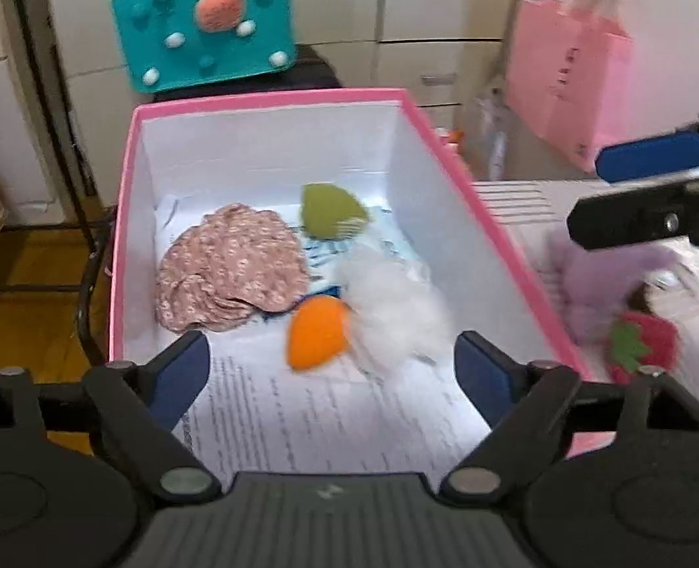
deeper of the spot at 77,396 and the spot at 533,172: the spot at 533,172
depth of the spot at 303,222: 35.9 centimeters
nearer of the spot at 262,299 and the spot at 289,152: the spot at 262,299
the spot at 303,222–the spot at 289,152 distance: 6.0 centimeters
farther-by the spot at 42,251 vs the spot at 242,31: 42.7 centimeters
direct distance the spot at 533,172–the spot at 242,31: 73.5 centimeters
